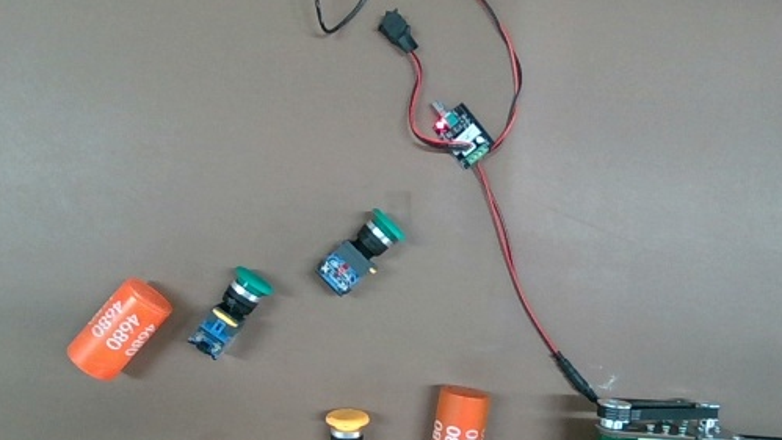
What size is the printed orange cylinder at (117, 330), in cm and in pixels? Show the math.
Real size ≈ 8.8 cm
Endpoints: (82, 370), (154, 290)
Apparent size = √((154 - 82)² + (370 - 290)²) = 108 px
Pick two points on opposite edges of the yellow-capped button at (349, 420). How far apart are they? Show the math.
Real size ≈ 3.7 cm
Endpoints: (326, 420), (369, 420)
Apparent size = 369 - 326 = 43 px
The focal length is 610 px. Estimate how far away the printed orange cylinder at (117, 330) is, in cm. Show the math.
Depth = focal length × real size / apparent size = 610 × 8.8 / 108 = 49.7 cm
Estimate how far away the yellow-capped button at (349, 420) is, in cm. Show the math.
Depth = focal length × real size / apparent size = 610 × 3.7 / 43 = 52.5 cm
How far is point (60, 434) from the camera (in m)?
0.55
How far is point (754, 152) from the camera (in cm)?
56.6
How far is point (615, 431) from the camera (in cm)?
51.1
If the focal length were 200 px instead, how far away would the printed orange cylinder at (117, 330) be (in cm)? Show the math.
Depth = focal length × real size / apparent size = 200 × 8.8 / 108 = 16.3 cm
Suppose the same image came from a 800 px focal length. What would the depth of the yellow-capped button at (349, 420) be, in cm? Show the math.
Depth = focal length × real size / apparent size = 800 × 3.7 / 43 = 68.8 cm
